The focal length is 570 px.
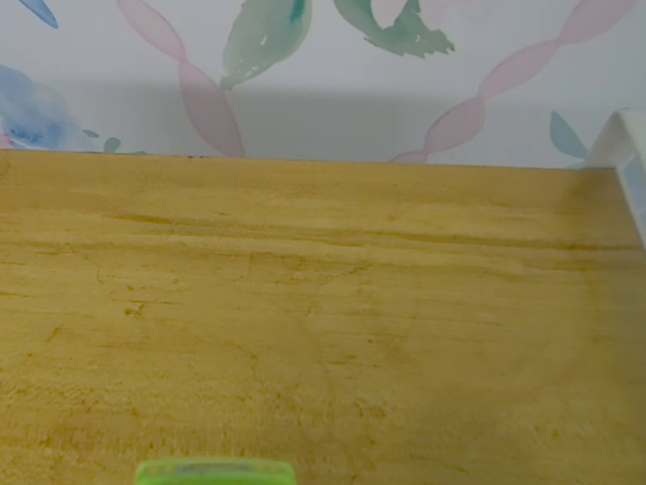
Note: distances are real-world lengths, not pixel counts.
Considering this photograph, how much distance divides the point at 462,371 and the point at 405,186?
0.065 m

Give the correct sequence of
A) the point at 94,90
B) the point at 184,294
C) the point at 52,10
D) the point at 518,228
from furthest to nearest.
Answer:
the point at 94,90 → the point at 52,10 → the point at 518,228 → the point at 184,294

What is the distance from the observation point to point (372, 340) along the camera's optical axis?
0.174 metres

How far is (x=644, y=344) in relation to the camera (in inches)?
7.16

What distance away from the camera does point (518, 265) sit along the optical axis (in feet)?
0.635

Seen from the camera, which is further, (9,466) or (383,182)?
(383,182)

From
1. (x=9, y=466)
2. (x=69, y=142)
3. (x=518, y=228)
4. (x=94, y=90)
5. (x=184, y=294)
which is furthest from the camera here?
(x=69, y=142)

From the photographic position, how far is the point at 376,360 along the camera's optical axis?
0.557ft

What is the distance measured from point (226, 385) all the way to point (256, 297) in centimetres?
2.9

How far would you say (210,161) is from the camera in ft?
0.680

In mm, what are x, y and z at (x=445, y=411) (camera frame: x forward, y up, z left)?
(163, -43, -32)

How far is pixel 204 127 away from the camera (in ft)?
1.480

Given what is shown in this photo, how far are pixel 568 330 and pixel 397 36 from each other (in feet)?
0.833

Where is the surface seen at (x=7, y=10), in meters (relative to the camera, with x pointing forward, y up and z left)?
(0.381, 0.154, 0.224)

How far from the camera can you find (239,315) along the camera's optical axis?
173 millimetres

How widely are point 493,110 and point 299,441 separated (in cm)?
32.6

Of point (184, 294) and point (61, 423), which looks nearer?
point (61, 423)

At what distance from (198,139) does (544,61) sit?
24.7cm

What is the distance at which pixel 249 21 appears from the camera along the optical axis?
15.05 inches

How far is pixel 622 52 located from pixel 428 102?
0.112 metres

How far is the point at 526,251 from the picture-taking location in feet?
0.648

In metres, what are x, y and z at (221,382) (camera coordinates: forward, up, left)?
(0.160, -0.038, 0.030)

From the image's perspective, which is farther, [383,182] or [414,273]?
[383,182]
